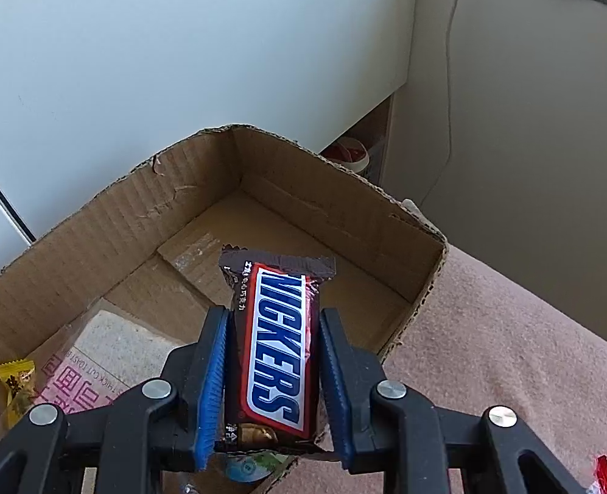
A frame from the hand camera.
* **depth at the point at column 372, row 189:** 18.8 centimetres.
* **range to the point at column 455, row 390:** 18.4 centimetres.
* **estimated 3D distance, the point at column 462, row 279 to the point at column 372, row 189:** 9.1 centimetres.
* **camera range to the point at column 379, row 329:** 20.6 centimetres.
